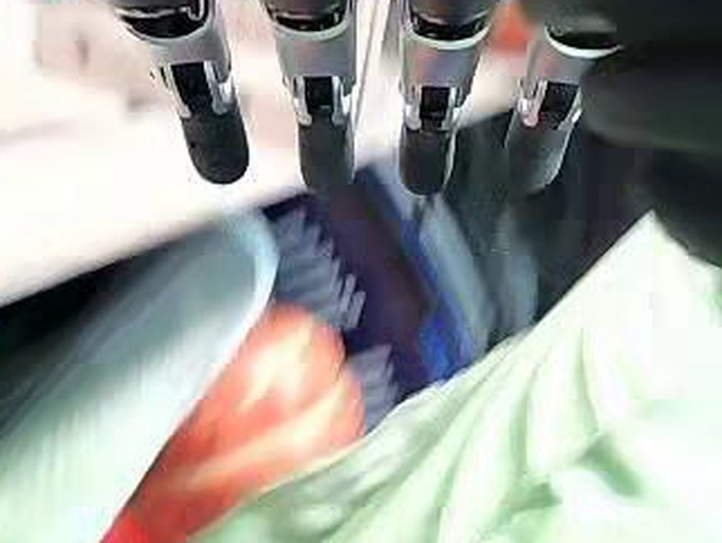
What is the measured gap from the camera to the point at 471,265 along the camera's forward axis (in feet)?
1.703

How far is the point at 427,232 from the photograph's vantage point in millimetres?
509

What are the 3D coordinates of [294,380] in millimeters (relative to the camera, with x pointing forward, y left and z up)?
(417, 40, -66)

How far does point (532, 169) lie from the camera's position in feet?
0.527

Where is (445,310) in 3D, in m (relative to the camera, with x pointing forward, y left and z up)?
(0.524, -0.063, -0.030)

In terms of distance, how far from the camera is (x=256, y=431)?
0.412 metres

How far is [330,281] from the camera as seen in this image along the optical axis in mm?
531

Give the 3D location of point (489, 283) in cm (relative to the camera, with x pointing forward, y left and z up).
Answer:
(52.6, -9.7, -1.0)

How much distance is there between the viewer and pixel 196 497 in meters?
0.416

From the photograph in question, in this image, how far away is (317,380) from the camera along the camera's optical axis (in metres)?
0.426

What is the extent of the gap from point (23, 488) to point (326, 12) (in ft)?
0.779

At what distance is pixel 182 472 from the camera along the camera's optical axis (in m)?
0.415

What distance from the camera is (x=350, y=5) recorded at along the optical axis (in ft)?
0.444
